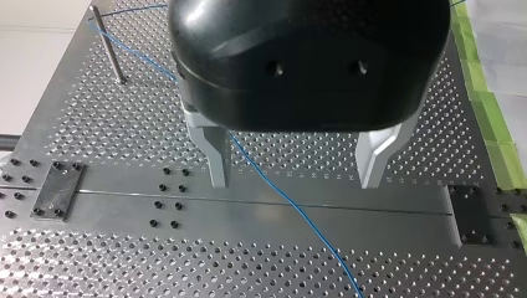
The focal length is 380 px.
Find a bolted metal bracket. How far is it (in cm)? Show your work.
Location: (51, 206)
Edges: (46, 219), (70, 163)
Size in the image = √((70 - 46)² + (219 - 163)²) = 61 px
Physical size ≈ 9.5 cm
Depth = focal length × physical size / size in the image = 380 × 9.5 / 61 = 59.2 cm
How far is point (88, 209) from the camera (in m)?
0.562
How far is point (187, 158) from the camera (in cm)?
61.8
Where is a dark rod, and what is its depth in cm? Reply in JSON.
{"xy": [111, 52], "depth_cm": 65.0}
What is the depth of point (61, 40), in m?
1.737
